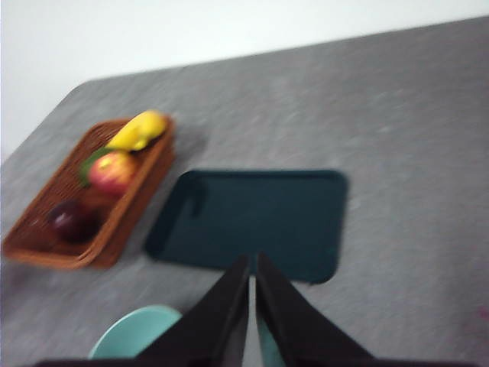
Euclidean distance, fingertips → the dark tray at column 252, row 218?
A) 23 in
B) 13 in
B

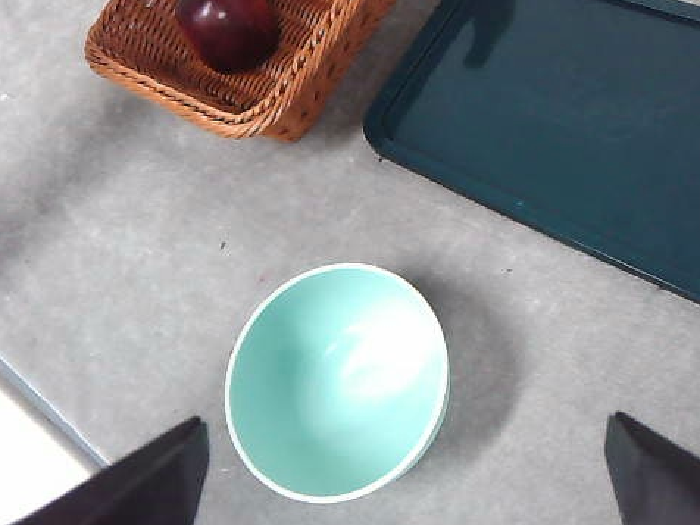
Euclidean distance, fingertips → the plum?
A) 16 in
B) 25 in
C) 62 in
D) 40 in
A

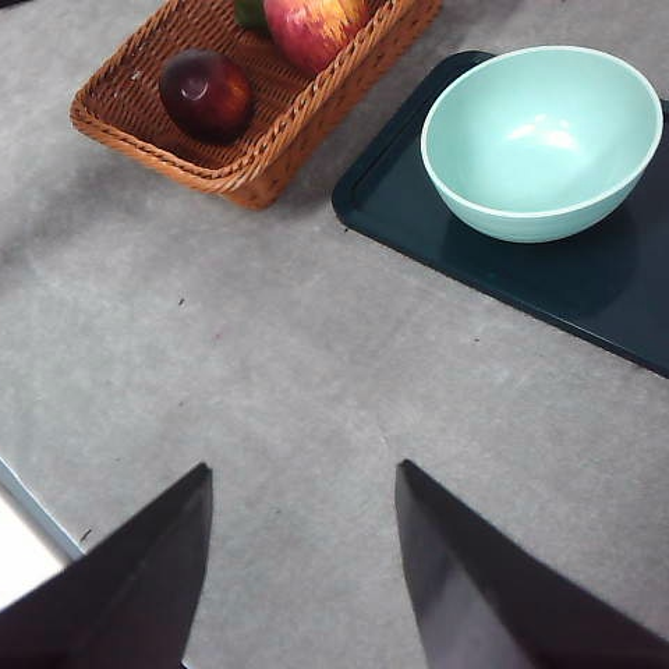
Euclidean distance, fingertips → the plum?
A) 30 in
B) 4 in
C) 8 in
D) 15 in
D

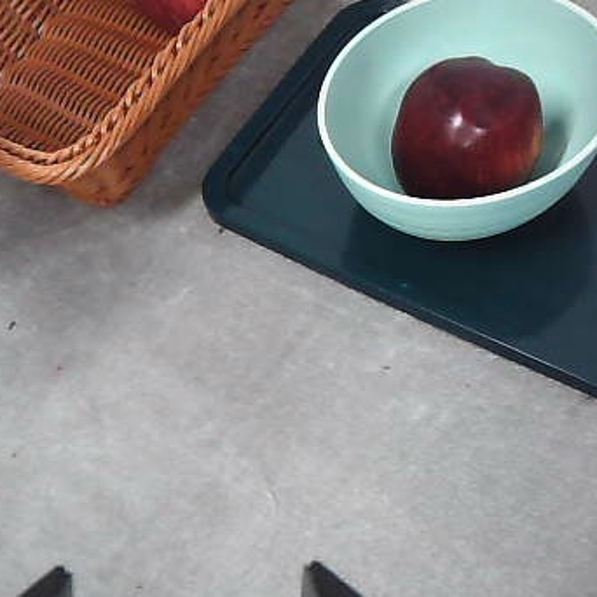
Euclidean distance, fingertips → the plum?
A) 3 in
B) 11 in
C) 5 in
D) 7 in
B

